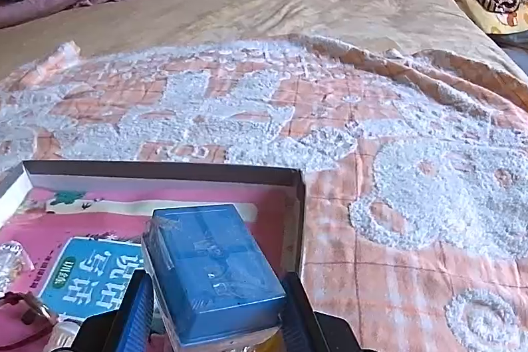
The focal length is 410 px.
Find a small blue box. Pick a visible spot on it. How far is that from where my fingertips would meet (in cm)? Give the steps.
Where the fingertips would meet: pixel (218, 294), depth ≈ 12.9 cm
Small blue box: pixel (220, 296), depth ≈ 10.3 cm
Forward = object depth - fingertip depth = 10.3 - 12.9 = -2.6 cm
Right of the fingertips ≈ 0.0 cm
Down from the fingertips ≈ -0.7 cm
Total distance = √(forward² + right² + down²) = √((-2.6)² + 0.0² + (-0.7)²) = 2.7 cm
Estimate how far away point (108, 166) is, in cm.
41.0
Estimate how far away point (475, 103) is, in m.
0.481
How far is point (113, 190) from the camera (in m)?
0.414
